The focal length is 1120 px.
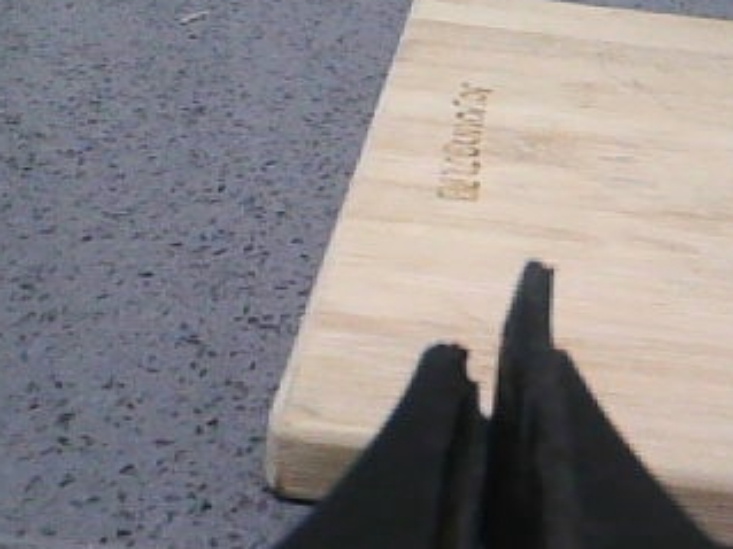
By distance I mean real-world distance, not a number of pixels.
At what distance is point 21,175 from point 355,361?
13.0 centimetres

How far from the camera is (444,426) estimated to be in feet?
0.339

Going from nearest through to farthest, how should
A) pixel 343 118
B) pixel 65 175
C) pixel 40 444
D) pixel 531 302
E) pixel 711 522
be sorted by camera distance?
pixel 531 302, pixel 711 522, pixel 40 444, pixel 65 175, pixel 343 118

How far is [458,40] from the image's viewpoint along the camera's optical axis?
0.356 m

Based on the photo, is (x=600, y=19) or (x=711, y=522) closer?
(x=711, y=522)

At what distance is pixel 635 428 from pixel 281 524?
6.4cm

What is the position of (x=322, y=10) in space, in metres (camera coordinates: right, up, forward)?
(-0.017, 0.098, 0.418)

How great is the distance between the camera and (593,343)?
0.734ft

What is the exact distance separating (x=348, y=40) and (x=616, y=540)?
0.331 m

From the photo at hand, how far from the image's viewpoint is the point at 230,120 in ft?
1.104

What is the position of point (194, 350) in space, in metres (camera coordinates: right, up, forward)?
(-0.035, -0.015, 0.245)

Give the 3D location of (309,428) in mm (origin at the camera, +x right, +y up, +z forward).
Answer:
(-10, -27, 203)

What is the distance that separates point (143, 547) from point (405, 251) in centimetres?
8.3

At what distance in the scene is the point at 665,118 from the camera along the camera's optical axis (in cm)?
31.5

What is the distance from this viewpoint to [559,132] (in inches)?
11.96

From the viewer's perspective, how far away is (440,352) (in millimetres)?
123

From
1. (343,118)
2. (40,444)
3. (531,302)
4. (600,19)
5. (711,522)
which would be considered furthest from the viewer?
(600,19)

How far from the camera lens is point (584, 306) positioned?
9.21 inches

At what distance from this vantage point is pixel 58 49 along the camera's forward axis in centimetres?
37.4

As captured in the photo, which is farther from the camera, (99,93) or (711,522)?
(99,93)

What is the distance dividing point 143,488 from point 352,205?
0.274 feet

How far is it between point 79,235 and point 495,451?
0.180m
